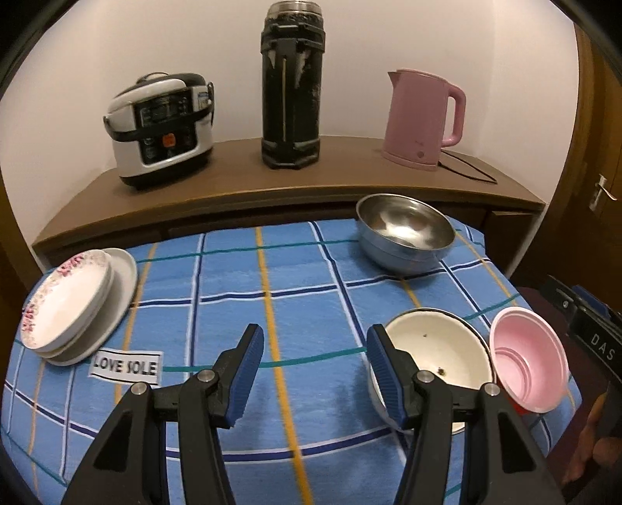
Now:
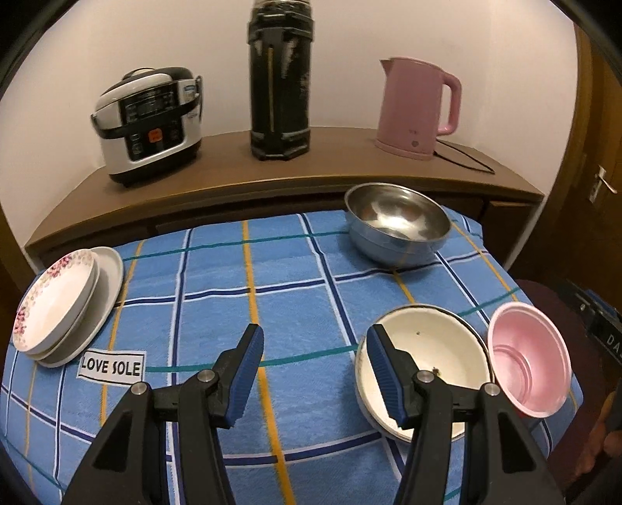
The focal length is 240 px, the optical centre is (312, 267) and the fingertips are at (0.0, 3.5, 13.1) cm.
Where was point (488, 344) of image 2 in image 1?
[490, 346]
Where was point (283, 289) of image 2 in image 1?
[297, 293]
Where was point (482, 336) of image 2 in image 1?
[485, 339]
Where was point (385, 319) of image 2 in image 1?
[395, 322]
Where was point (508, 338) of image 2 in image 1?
[508, 341]
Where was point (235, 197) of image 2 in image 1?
[247, 204]
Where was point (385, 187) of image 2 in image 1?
[394, 197]
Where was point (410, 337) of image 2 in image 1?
[417, 339]
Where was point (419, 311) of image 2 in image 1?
[426, 315]
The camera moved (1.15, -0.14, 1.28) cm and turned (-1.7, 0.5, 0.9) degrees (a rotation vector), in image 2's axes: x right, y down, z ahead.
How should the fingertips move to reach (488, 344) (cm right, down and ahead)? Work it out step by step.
Match in image 1: (490, 346)
Lens distortion: too large to triangulate
Depth ~ 13.8 cm
Right of the camera ~ 13.2 cm
Down from the camera ~ 5.9 cm
From the fingertips = (right, down, depth) - fingertips = (13.2, 5.9, 13.8) - (0.0, 3.5, 13.1) = (13.2, 2.4, 0.7) cm
Would closing now pinch that exact spot? no
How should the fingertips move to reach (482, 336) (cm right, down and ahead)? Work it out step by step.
Match in image 1: (485, 339)
Lens distortion: too large to triangulate
Depth ~ 19.6 cm
Right of the camera ~ 17.7 cm
Down from the camera ~ 7.3 cm
From the fingertips = (right, down, depth) - fingertips = (17.7, 7.3, 19.6) - (0.0, 3.5, 13.1) = (17.7, 3.8, 6.5) cm
Would closing now pinch that exact spot? no
